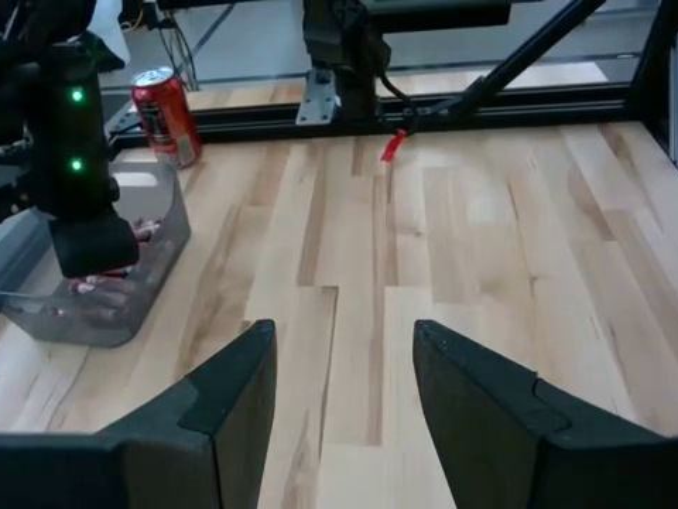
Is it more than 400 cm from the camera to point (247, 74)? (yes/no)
no
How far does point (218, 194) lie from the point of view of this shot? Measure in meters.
0.577 m
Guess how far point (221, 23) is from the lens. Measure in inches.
142.4 in
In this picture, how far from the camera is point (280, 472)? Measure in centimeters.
32.4 cm
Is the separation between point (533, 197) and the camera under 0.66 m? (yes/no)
yes
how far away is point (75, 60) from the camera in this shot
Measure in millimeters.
315 mm
